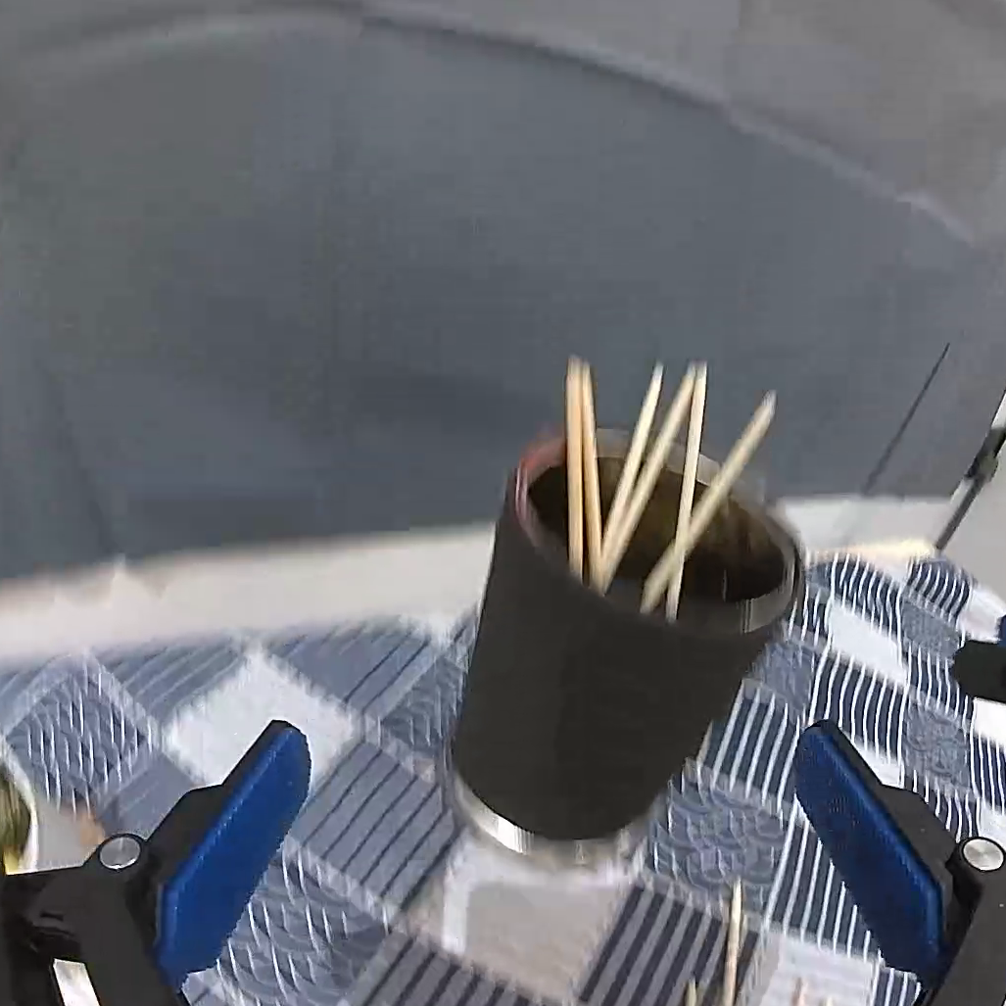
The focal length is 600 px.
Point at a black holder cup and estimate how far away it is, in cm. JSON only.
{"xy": [591, 699], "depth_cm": 18.6}
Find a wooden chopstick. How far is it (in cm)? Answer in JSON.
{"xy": [673, 558], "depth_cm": 23.1}
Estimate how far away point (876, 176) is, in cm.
33.0
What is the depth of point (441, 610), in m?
0.360
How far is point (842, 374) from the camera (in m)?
0.456
